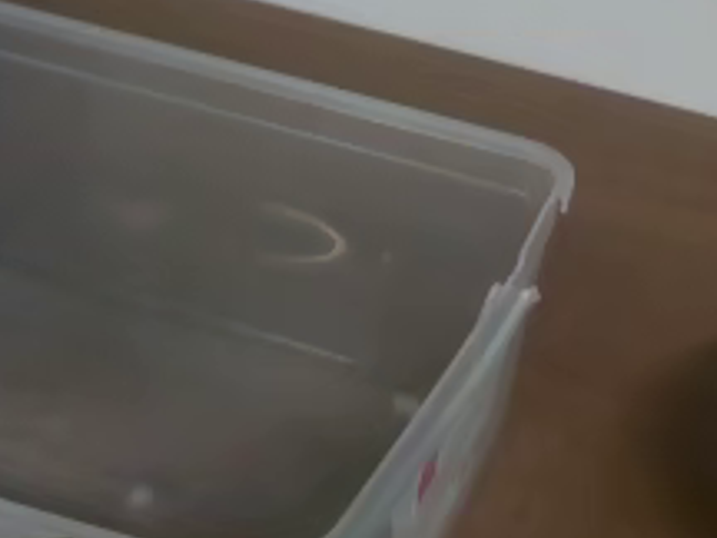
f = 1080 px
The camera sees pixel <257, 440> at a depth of 36.5 cm.
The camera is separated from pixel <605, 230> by 49.0 cm.
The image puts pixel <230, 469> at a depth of 35.5 cm.
